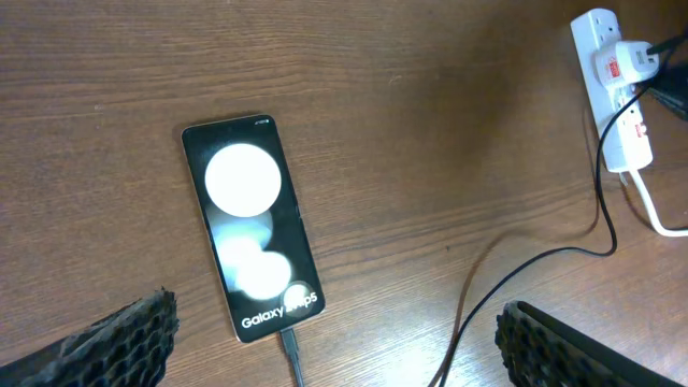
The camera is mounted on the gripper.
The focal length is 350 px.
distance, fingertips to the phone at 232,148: 20.6 cm
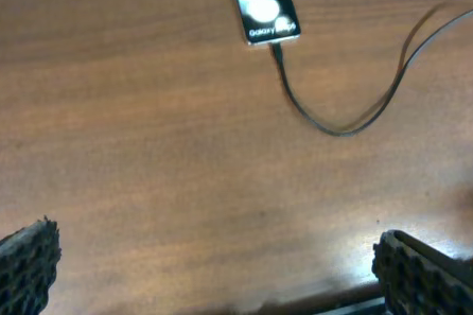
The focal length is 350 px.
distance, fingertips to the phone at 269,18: 37.6 cm
